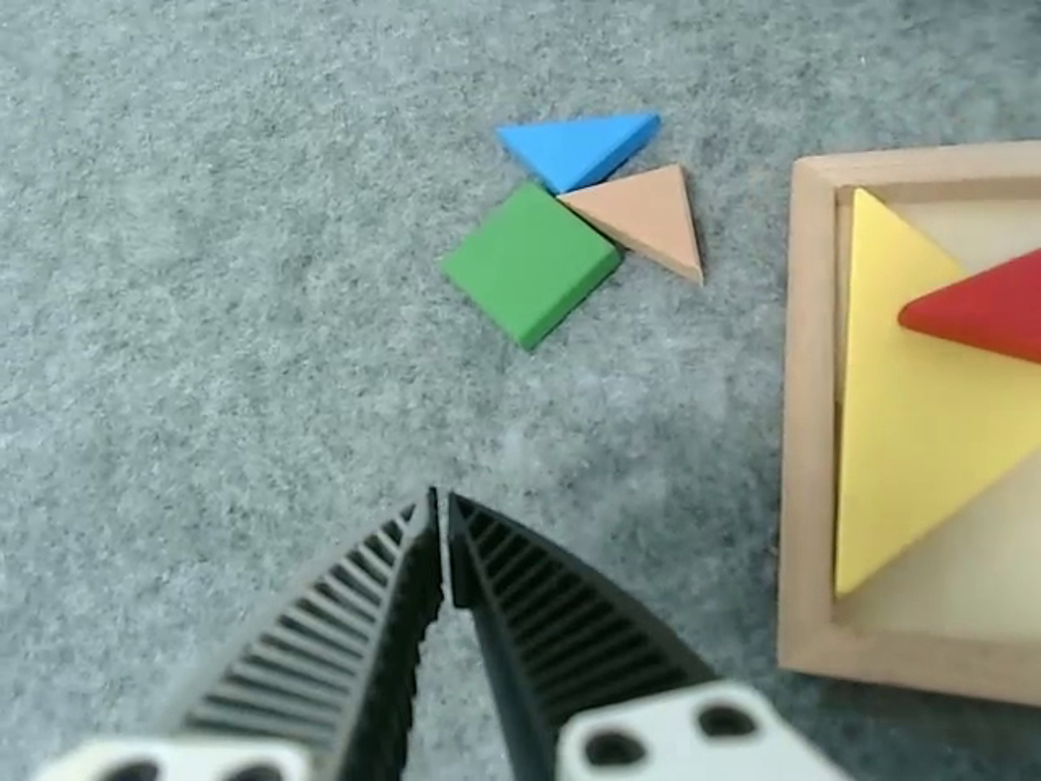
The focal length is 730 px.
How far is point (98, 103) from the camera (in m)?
0.286
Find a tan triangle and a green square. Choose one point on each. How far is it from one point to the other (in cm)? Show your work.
Tan triangle: at (641, 210), depth ≈ 19.0 cm
Green square: at (532, 259), depth ≈ 19.5 cm
Gap in the image plane ≈ 3.1 cm
Depth gap = 19.5 - 19.0 = 0.5 cm
Distance = √(gap in the image plane² + depth gap²) = √(3.1² + 0.5²) = 3.1 cm
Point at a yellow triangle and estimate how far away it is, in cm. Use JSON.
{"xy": [940, 415], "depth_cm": 15.2}
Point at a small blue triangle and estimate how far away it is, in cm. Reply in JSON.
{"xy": [576, 153], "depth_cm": 20.3}
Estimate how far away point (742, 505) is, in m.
0.166
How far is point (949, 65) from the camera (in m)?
0.190
